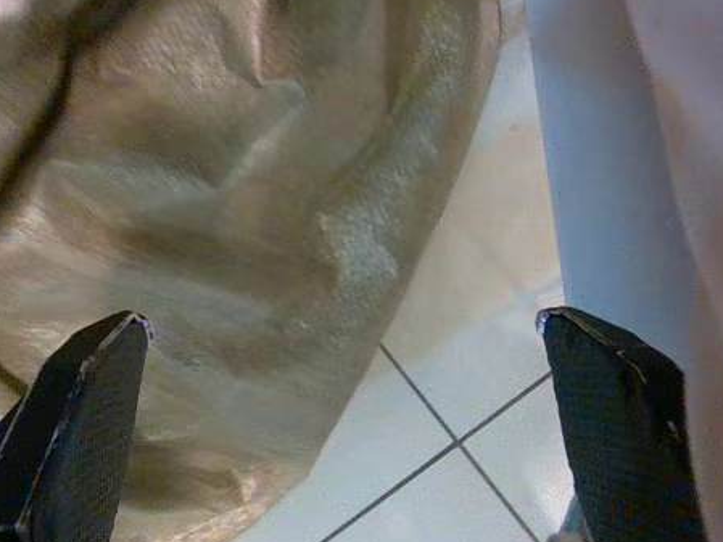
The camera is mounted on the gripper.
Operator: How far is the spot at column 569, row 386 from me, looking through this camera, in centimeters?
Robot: I'd say 10.6 cm.
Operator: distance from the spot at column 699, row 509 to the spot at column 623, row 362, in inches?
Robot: Somewhere around 0.9 in.
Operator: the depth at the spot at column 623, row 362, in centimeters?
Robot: It's about 9.0 cm away.
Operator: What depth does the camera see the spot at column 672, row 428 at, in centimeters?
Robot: It's roughly 7.5 cm from the lens.
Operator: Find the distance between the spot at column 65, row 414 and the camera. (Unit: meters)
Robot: Roughly 0.077 m from the viewpoint.
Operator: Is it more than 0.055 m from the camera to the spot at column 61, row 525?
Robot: yes
